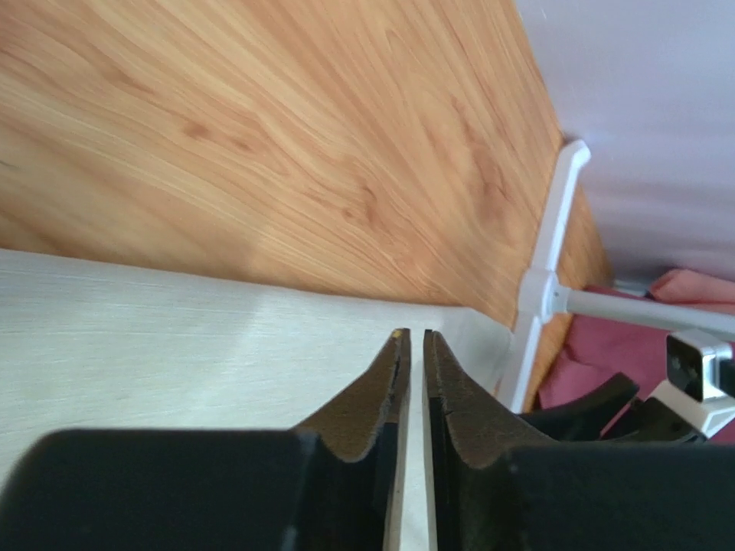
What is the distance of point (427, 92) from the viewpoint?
322 millimetres

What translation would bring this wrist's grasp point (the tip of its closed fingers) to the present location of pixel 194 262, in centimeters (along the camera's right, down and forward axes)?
(-8.3, -2.5, 5.7)

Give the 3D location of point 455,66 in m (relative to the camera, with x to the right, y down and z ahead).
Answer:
(0.063, -0.147, 0.346)

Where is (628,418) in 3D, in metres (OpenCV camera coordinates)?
(0.188, 0.104, 0.338)

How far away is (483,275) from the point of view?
427 mm

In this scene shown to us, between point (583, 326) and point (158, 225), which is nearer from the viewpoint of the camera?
point (158, 225)

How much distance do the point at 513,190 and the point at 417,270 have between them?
0.174 meters

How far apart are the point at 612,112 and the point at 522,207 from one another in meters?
0.140

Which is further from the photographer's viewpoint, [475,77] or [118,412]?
[475,77]

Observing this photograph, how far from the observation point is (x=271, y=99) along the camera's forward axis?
0.225m

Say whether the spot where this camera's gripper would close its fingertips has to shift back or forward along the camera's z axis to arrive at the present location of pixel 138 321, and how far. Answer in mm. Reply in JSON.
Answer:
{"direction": "forward", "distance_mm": 42}

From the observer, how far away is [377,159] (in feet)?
0.953

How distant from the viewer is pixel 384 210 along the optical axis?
301mm

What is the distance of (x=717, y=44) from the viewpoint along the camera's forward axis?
1.205ft

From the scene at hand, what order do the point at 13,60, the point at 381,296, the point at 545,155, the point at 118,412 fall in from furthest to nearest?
1. the point at 545,155
2. the point at 381,296
3. the point at 118,412
4. the point at 13,60

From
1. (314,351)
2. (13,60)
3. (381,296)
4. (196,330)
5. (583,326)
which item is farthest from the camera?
(583,326)

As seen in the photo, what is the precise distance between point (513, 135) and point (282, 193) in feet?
0.925

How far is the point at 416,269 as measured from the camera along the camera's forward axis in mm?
339

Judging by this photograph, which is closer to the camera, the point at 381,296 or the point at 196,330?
the point at 196,330

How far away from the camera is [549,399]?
594 millimetres

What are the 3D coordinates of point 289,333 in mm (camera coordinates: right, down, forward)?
(-38, 29, 251)

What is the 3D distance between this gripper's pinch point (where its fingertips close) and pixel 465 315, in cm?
26.8

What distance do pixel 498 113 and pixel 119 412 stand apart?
0.353 m

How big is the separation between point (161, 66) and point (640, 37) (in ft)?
1.261

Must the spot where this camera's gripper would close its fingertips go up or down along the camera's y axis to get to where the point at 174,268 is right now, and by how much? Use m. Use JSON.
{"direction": "up", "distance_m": 0.023}

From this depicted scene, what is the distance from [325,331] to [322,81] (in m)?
0.128

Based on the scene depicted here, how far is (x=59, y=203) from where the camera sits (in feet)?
0.541
